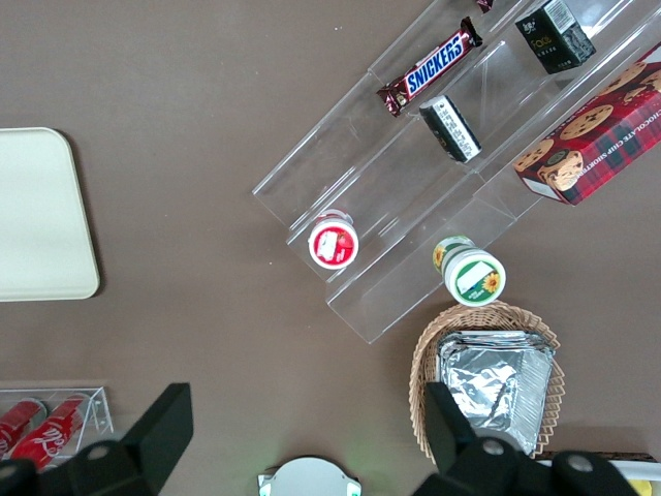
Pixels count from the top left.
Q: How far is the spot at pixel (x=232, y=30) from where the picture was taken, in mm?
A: Estimated at 529 millimetres.
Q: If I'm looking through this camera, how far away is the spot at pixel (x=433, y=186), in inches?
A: Depth: 23.0 inches.
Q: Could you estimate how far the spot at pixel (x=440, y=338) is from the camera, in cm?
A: I'd estimate 61.7 centimetres.
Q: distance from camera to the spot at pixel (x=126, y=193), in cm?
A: 58.9 centimetres, roughly.
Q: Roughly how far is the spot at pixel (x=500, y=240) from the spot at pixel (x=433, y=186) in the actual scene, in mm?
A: 129 millimetres
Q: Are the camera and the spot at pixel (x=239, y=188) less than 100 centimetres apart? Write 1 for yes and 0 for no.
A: 1
